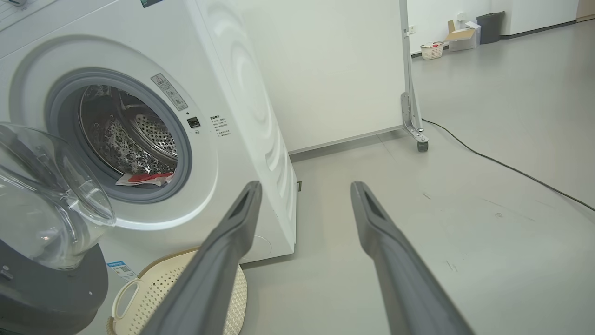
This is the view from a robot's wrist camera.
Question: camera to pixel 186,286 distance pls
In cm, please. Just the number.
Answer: 6.2

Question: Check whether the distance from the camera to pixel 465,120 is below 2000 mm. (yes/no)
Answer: Yes

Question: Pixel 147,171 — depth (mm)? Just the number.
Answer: 668

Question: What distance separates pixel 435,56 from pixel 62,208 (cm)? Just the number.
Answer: 324.7

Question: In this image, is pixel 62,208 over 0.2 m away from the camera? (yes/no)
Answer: Yes

